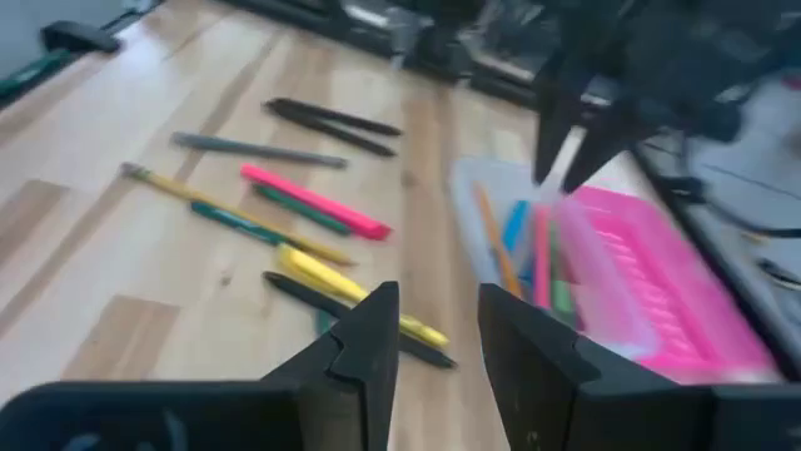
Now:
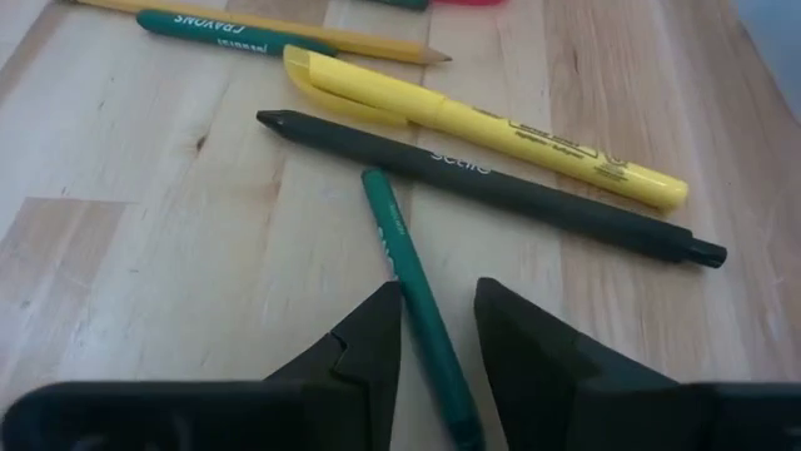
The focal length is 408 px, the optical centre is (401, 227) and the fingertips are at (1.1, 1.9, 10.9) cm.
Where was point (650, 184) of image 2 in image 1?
[434, 336]
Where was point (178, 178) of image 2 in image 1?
[212, 298]
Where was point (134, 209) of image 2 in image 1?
[186, 311]
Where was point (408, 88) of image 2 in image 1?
[339, 276]
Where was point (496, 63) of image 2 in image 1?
[376, 269]
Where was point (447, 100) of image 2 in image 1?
[356, 286]
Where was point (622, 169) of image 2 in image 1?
[425, 329]
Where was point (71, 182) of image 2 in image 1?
[145, 289]
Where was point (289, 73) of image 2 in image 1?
[281, 256]
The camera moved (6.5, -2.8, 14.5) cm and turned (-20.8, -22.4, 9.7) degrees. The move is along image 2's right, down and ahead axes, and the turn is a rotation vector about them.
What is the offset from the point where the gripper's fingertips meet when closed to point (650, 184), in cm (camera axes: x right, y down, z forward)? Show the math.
Same point in image 1: (434, 336)
Lens distortion: small
Corrected for the turn = (434, 336) rotated by (20.8, 22.4, -9.7) degrees = (614, 165)
Shift in x = 614 − 650 = -36 px
Pixels from centre = 614 − 401 = 213 px
Depth = (focal length × move right − pixels from centre × move ahead) / shift = (408 × 6.5 − 213 × 14.5) / (-36) = (2652 − 3088.5) / (-36) = -436.5 / (-36) = 12.1 cm
Right of the camera = (x − centre x) × depth / focal length = (650 − 401) × 12.1 / 408 = 7.4 cm
Down from the camera = (y − centre y) × depth / focal length = (184 − 227) × 12.1 / 408 = -1.3 cm
Offset = (right, down, depth) − fingertips = (7.4, -1.3, 12.1) − (1.1, 1.9, 10.9) = (6.3, -3.2, 1.2) cm
Between the fingers? no
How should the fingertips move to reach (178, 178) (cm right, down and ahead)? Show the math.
Same point in image 1: (212, 298)
Lens distortion: small
Corrected for the turn = (212, 298) rotated by (20.8, 22.4, -9.7) degrees = (386, 163)
Shift in x = 386 − 178 = 208 px
Pixels from centre = 386 − 401 = -15 px
Depth = (focal length × move right − pixels from centre × move ahead) / shift = (408 × 6.5 − (-15) × 14.5) / 208 = (2652 − (-217.5)) / 208 = 2869.5 / 208 = 13.8 cm
Right of the camera = (x − centre x) × depth / focal length = (178 − 401) × 13.8 / 408 = -7.5 cm
Down from the camera = (y − centre y) × depth / focal length = (178 − 227) × 13.8 / 408 = -1.7 cm
Offset = (right, down, depth) − fingertips = (-7.5, -1.7, 13.8) − (1.1, 1.9, 10.9) = (-8.6, -3.6, 2.9) cm
Between the fingers? no
